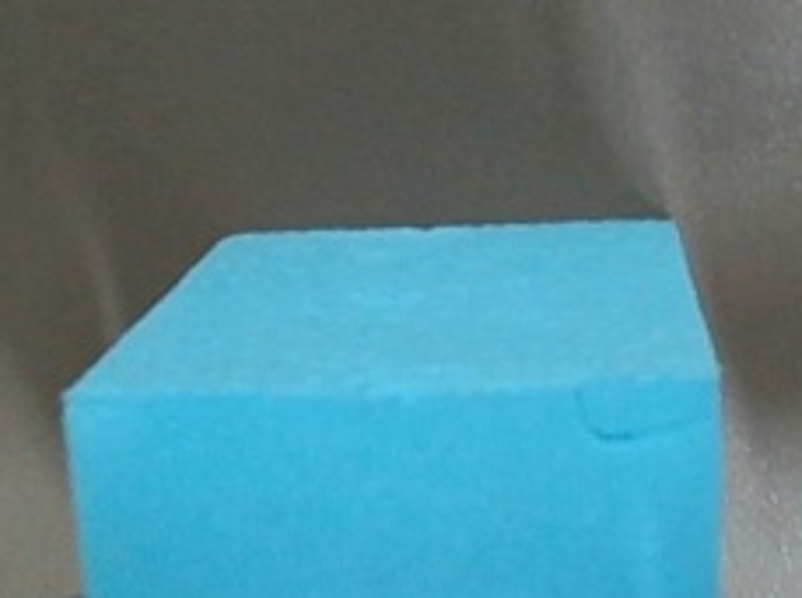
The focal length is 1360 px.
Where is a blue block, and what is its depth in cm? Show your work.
Pixel: (393, 470)
Endpoints: (89, 587), (716, 587)
Span in the image = 716 - 89 = 627 px
Actual span ≈ 5.4 cm
Distance = focal length * actual span / span in the image = 1360 * 5.4 / 627 = 11.7 cm
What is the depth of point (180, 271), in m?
0.18
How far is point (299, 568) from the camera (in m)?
0.12
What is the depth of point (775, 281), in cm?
17.9
